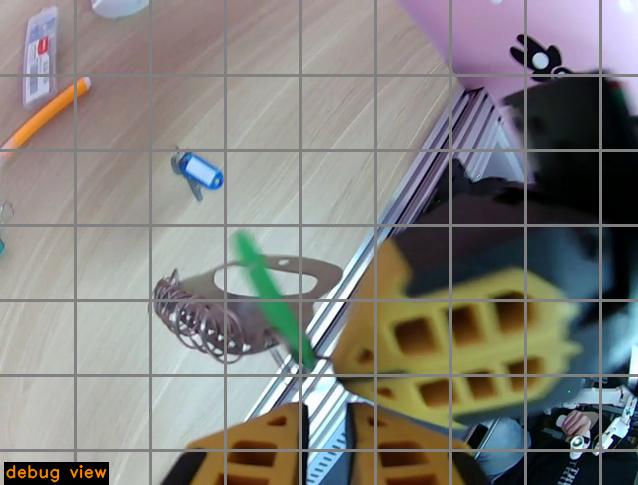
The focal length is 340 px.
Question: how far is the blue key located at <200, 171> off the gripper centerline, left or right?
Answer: My estimate is 4.8in to the left.

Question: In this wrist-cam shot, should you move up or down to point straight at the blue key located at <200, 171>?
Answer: Move the hand up.

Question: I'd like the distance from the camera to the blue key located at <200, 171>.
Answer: I'd estimate 11.7in.

